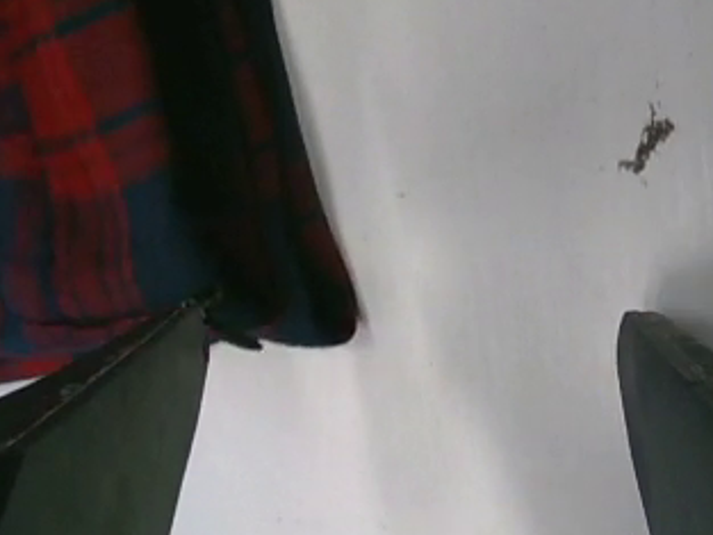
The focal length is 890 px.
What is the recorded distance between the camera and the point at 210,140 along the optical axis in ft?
0.650

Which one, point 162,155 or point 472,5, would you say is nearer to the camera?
point 472,5

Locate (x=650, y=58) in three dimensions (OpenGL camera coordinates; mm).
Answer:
(46, 33, -135)

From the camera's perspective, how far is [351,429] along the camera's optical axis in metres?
0.221

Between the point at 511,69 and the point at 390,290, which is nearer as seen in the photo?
the point at 511,69

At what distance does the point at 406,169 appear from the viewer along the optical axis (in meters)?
0.178

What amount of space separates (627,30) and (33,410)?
0.100 meters

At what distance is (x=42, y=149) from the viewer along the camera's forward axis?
8.93 inches

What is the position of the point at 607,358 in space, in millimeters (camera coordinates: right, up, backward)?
(46, -17, -161)

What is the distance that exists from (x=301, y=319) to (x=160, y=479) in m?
0.071

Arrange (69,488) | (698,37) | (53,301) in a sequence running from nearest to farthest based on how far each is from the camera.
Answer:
(69,488)
(698,37)
(53,301)

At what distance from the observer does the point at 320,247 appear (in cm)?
19.9

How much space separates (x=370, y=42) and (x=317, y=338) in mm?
67

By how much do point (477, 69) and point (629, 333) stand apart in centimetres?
5.5

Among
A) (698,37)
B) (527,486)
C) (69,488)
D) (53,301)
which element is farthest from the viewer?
(53,301)

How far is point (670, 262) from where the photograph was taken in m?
0.145

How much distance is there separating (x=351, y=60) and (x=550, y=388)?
7.6 cm

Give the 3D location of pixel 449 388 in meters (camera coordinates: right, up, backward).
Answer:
(0.020, -0.026, -0.192)

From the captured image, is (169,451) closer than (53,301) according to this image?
Yes

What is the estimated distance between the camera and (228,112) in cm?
19.3

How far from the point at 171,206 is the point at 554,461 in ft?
0.325

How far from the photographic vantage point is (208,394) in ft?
0.856

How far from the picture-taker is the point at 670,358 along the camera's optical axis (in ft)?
0.381
